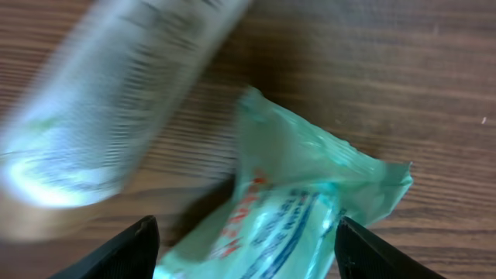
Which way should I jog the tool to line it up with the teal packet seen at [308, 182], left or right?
right
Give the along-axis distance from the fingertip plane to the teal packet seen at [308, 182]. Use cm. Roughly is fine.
2
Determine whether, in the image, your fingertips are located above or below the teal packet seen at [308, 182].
below
